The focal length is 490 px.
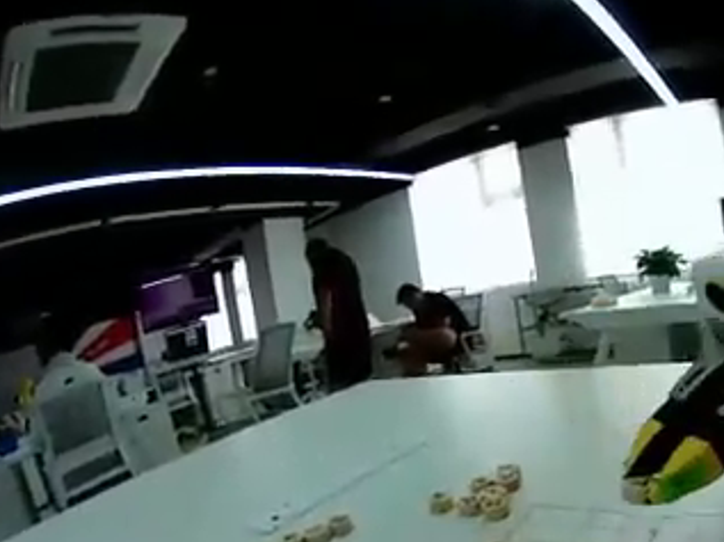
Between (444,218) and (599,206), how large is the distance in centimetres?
197.8

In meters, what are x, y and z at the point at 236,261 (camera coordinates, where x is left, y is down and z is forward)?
(1.942, -0.221, 7.271)

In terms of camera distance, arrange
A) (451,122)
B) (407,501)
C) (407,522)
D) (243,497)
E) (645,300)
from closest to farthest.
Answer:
1. (407,522)
2. (407,501)
3. (243,497)
4. (645,300)
5. (451,122)

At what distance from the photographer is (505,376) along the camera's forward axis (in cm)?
101.9

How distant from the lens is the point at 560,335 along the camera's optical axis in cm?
440.0

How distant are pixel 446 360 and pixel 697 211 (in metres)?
2.76

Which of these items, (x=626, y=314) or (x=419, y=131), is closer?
(x=626, y=314)

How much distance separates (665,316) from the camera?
6.372ft

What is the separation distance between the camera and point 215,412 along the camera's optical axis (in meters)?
3.65

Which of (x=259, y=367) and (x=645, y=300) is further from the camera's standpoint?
(x=259, y=367)

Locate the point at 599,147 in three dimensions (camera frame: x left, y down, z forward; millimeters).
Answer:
(-2295, -1383, 4466)

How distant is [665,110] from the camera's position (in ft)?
13.06

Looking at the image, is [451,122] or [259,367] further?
[451,122]

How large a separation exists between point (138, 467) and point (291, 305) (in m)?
4.37

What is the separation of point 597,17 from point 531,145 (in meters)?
2.64

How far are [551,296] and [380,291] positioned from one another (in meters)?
2.54

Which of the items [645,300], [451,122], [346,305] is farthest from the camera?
[451,122]

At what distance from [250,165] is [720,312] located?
479.5cm

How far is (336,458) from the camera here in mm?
696

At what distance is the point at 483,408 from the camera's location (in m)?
0.79

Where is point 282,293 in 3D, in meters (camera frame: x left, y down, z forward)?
(1.117, 0.268, 6.679)

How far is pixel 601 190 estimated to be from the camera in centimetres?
443.4

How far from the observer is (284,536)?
0.43 meters
